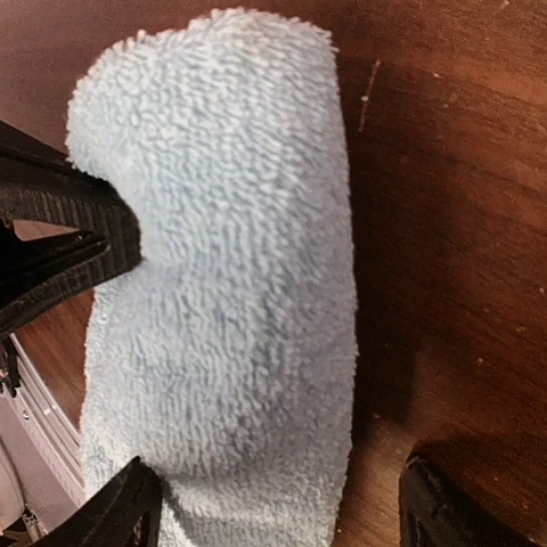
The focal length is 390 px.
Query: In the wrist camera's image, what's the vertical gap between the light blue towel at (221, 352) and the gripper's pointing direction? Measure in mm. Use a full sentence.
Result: The TCP, moving up or down in the tool frame to center on the light blue towel at (221, 352), needs to go 40 millimeters up.
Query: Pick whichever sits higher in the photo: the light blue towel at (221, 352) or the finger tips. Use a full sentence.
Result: In the photo, the light blue towel at (221, 352) appears higher than the finger tips.
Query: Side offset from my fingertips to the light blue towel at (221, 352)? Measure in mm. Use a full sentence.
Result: The left/right gap between the gripper fingers and the light blue towel at (221, 352) measures 12 millimeters to the left.
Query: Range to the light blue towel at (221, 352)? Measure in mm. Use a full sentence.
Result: Measured from the camera, the light blue towel at (221, 352) is 79 millimeters away.
